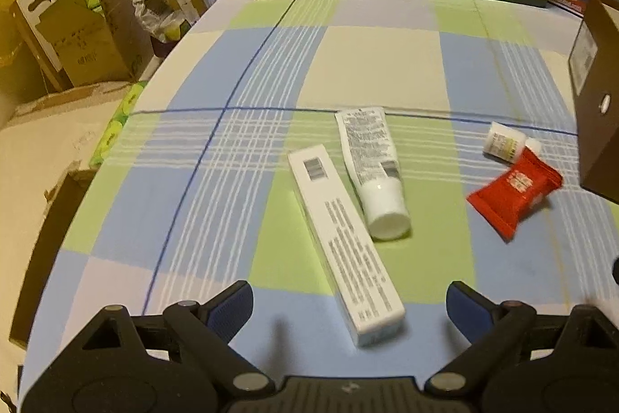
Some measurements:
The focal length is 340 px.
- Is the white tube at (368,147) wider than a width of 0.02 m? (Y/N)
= Y
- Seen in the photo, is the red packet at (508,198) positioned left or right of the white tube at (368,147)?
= right
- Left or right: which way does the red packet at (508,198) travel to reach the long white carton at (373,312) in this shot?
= left
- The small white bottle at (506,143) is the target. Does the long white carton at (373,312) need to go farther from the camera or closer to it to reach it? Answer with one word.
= farther
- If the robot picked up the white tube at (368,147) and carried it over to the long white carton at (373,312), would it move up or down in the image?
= down
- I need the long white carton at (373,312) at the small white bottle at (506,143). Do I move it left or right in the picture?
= right
